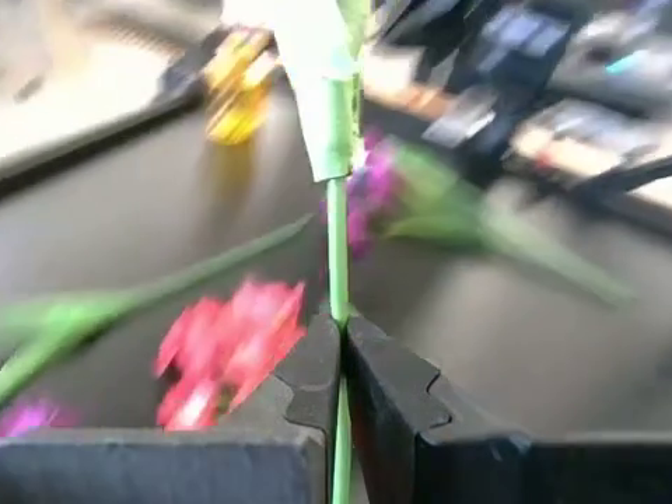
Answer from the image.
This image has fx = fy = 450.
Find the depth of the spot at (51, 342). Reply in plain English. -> The spot at (51, 342) sits 28 centimeters from the camera.
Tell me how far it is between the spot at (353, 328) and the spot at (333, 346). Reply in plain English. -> The spot at (353, 328) and the spot at (333, 346) sit about 1 centimeter from each other.
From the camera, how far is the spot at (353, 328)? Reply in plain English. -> Measured from the camera, the spot at (353, 328) is 10 centimeters away.
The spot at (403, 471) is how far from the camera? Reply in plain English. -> The spot at (403, 471) appears at a camera distance of 6 centimeters.
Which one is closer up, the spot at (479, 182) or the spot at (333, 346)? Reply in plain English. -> For the spot at (479, 182) versus the spot at (333, 346), closer to the camera is the spot at (333, 346).
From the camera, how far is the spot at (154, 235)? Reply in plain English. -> In this image, the depth of the spot at (154, 235) is roughly 39 centimeters.
